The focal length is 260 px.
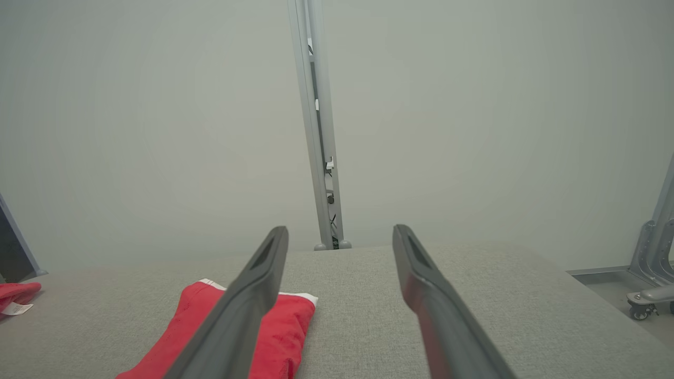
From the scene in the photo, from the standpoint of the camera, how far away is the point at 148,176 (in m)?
0.72

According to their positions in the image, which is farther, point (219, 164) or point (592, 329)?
point (219, 164)

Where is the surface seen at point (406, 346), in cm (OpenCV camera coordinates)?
(7.0, 13.7, 26.1)

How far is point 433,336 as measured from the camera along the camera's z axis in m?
0.07

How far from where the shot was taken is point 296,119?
0.67 m

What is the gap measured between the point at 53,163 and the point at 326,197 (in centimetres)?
78.5

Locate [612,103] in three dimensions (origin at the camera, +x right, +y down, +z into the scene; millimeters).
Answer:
(690, -270, 616)

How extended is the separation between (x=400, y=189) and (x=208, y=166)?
0.54 metres

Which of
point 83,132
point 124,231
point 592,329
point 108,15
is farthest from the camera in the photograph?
point 124,231

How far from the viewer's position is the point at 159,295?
0.39 m

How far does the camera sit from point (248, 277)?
79mm

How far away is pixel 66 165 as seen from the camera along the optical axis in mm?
710

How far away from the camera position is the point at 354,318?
0.30 meters

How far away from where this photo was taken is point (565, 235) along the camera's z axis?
747mm

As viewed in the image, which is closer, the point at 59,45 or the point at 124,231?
the point at 59,45

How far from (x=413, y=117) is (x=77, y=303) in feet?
2.50

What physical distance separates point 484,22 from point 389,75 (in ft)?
0.78
